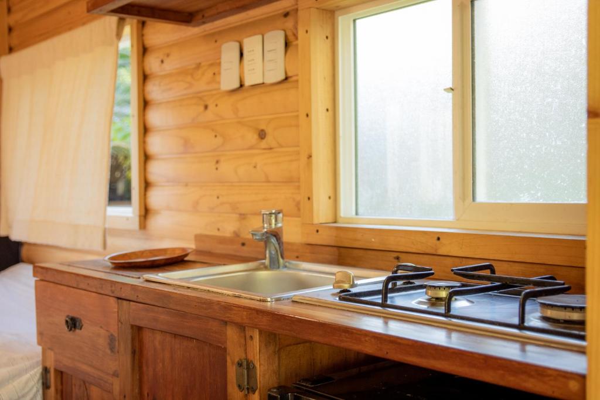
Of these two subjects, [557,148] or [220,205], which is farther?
[220,205]

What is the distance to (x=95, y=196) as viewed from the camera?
10.3 ft

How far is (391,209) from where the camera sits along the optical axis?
212 cm

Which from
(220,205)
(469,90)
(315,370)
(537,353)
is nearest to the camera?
(537,353)

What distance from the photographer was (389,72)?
2.13 metres

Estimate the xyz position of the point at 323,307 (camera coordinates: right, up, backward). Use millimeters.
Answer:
(50, -227, -1404)

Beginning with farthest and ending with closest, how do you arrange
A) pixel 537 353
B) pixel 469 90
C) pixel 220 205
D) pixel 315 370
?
pixel 220 205, pixel 469 90, pixel 315 370, pixel 537 353

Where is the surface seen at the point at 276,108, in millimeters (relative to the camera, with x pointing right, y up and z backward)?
(-84, 323, -2342)

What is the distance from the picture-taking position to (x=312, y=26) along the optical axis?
7.04 ft

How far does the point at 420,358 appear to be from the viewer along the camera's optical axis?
3.60 ft

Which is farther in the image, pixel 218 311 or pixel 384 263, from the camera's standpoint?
pixel 384 263

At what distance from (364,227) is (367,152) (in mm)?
293

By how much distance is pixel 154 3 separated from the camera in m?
2.38

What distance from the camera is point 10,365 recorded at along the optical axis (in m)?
2.38

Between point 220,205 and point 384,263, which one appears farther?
point 220,205

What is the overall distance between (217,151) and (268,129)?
316mm

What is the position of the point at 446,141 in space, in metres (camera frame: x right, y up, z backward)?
(0.43, 0.17, -1.95)

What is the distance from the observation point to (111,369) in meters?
1.93

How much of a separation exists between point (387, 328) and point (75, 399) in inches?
52.9

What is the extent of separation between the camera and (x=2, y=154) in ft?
12.9

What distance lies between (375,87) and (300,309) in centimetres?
102

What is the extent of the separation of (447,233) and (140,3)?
139 centimetres

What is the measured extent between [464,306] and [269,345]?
430mm
